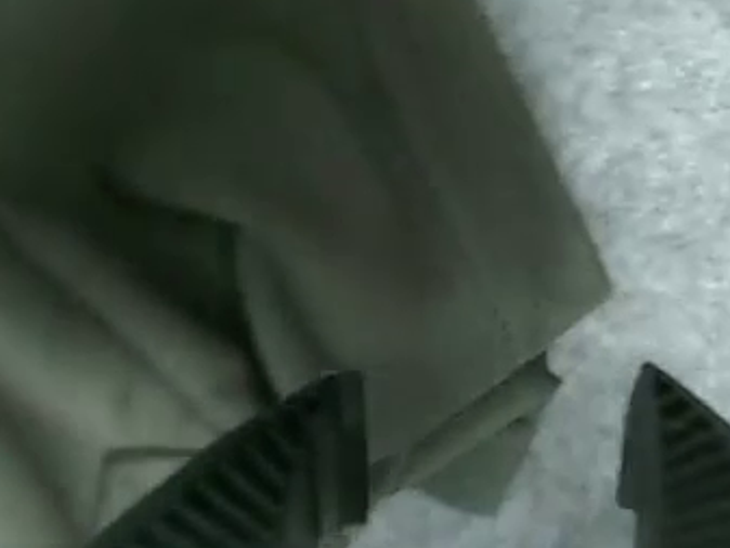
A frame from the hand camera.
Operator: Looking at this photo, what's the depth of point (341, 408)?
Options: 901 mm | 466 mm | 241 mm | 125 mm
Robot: 125 mm
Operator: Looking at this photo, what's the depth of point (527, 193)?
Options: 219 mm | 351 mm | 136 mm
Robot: 136 mm
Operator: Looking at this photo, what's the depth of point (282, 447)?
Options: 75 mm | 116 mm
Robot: 116 mm
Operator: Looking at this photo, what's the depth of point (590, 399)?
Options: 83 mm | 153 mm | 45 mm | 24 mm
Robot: 153 mm
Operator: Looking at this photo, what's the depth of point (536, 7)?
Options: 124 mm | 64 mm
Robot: 124 mm
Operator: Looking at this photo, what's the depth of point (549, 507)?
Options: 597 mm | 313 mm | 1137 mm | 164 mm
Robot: 164 mm
